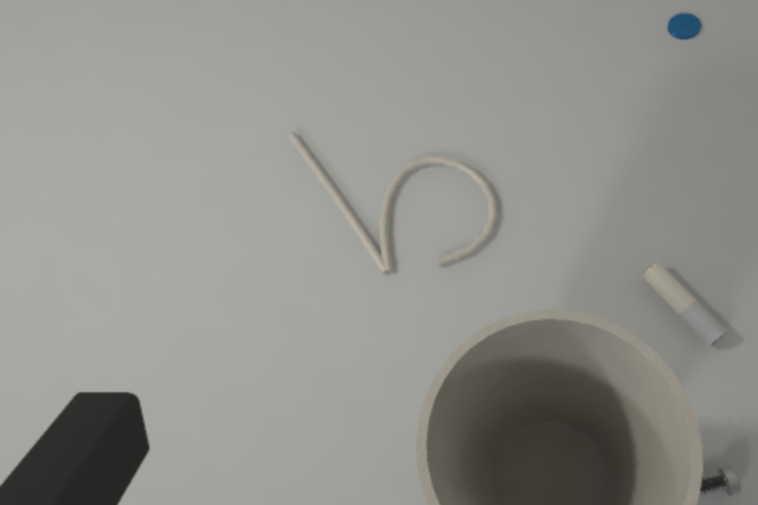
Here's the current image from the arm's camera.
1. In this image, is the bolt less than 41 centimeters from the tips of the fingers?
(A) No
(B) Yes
(B) Yes
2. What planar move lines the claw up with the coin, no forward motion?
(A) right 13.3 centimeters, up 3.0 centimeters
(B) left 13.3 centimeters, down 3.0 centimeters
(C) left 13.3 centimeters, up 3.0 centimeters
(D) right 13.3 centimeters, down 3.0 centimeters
(A) right 13.3 centimeters, up 3.0 centimeters
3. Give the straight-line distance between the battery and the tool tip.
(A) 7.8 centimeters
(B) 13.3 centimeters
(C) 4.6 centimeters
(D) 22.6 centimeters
(D) 22.6 centimeters
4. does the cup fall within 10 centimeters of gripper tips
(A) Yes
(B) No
(B) No
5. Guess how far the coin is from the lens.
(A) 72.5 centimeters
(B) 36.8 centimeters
(B) 36.8 centimeters
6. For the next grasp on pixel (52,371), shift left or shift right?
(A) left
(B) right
(A) left
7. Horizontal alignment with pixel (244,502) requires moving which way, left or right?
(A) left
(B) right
(A) left
